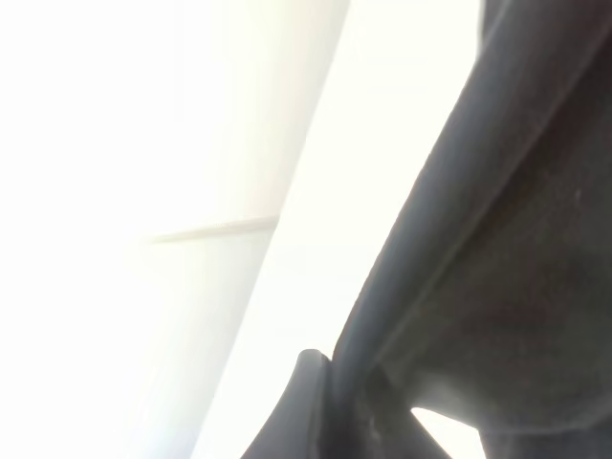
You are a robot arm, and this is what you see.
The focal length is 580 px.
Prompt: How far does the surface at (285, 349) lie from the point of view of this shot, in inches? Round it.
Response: 17

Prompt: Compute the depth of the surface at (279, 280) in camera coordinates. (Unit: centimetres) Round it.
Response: 43

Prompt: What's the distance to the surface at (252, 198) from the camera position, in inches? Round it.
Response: 23

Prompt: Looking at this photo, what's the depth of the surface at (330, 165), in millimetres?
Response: 379

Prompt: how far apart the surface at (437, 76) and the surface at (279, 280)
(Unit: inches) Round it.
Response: 7

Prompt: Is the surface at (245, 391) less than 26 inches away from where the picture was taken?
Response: Yes

